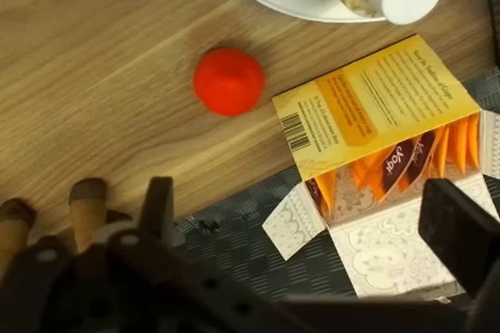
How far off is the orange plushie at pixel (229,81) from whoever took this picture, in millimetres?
276mm or so.
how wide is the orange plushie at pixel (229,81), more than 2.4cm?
yep
